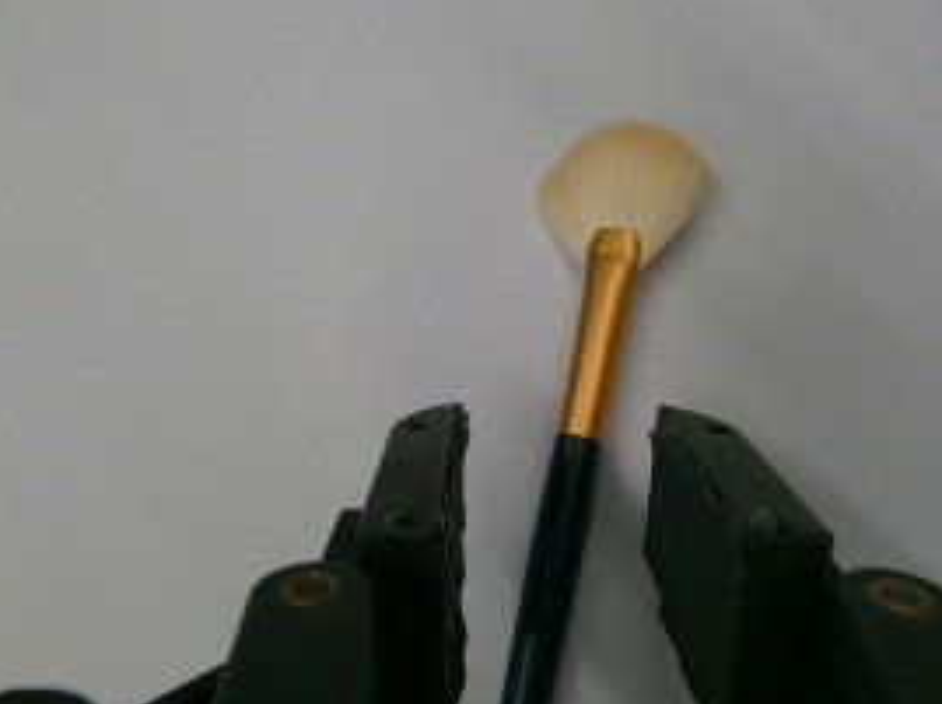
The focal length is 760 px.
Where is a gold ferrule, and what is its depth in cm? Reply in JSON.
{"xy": [614, 253], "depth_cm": 12.4}
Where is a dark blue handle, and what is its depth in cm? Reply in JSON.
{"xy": [562, 520], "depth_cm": 11.8}
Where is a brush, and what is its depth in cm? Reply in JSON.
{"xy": [621, 190], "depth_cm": 12.8}
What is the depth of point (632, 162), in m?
0.13
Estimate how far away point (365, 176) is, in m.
0.14
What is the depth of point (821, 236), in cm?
12.5
